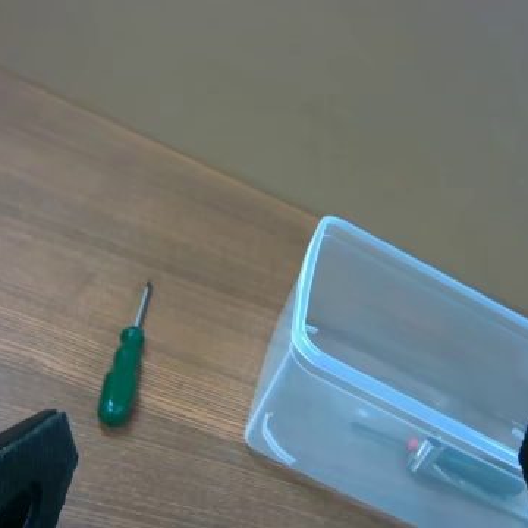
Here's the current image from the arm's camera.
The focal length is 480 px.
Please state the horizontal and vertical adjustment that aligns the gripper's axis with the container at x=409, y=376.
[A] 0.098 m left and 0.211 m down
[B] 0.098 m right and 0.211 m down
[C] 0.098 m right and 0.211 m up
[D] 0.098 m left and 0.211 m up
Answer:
[B] 0.098 m right and 0.211 m down
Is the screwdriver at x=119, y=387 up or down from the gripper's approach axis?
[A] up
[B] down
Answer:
[B] down
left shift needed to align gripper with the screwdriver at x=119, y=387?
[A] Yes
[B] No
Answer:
[A] Yes
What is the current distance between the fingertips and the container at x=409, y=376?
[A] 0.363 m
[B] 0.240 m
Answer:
[A] 0.363 m
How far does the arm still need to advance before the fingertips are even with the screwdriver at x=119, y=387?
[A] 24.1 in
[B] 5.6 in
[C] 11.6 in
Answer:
[B] 5.6 in
